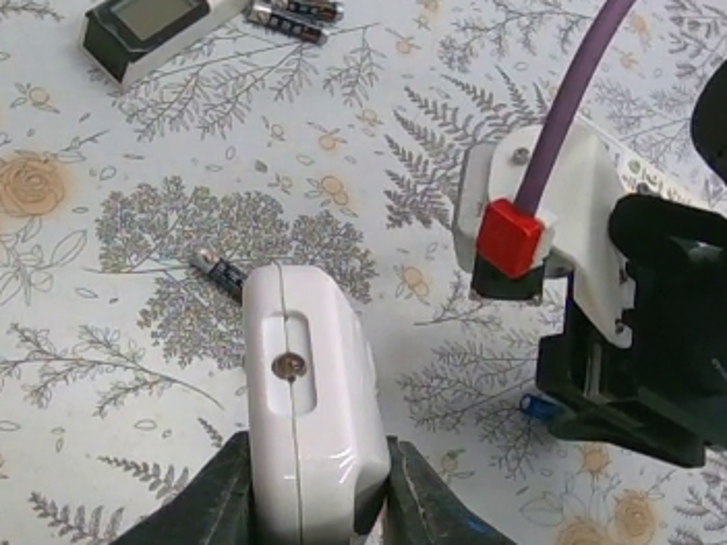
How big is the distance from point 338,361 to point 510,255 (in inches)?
6.11

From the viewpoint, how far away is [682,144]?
553 millimetres

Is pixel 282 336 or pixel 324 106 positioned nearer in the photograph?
pixel 282 336

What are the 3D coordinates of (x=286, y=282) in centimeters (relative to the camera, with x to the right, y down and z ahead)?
(-1.2, 0.2, 12.4)

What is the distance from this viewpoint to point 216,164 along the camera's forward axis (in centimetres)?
38.0

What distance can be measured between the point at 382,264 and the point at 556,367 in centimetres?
12.7

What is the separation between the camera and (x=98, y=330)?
32.4cm

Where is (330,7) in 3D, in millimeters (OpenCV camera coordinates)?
(-18, -137, 439)

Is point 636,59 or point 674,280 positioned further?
point 636,59

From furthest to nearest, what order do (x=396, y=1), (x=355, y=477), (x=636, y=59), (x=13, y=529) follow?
(x=636, y=59) > (x=396, y=1) > (x=13, y=529) > (x=355, y=477)

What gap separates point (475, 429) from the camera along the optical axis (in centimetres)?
39.0

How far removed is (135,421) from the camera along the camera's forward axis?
316 millimetres

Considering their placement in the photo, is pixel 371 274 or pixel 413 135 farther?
pixel 413 135

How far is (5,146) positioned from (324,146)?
0.493 feet

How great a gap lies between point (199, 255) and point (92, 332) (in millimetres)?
57

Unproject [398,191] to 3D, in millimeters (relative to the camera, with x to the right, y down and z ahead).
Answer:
(18, -41, 425)

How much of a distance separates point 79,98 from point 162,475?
170 mm

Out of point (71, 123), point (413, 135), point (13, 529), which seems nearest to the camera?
point (13, 529)

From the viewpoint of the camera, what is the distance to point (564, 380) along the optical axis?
0.295 meters

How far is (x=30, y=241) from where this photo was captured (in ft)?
1.067

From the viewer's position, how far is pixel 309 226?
1.283 ft

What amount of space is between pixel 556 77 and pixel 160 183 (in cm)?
27.1

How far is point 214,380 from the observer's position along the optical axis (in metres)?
0.338
